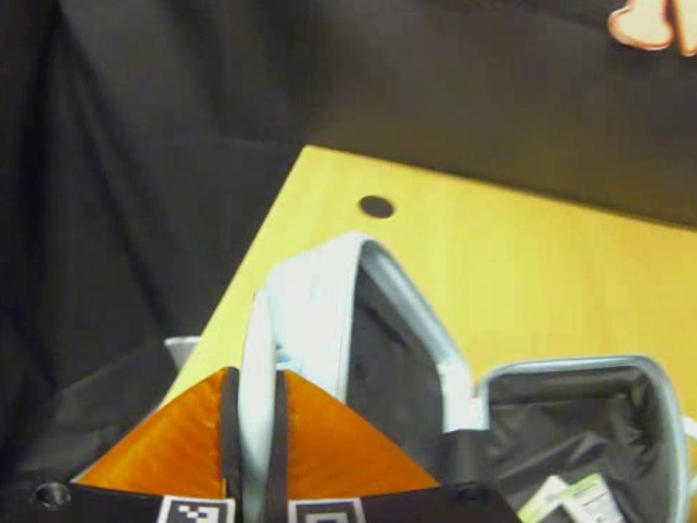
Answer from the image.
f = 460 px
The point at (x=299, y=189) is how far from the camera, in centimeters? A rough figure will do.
64 cm
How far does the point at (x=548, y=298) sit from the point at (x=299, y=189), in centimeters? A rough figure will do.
39 cm
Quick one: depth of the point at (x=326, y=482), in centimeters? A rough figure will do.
9 cm
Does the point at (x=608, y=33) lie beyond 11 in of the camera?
Yes
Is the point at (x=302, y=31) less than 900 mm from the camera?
Yes
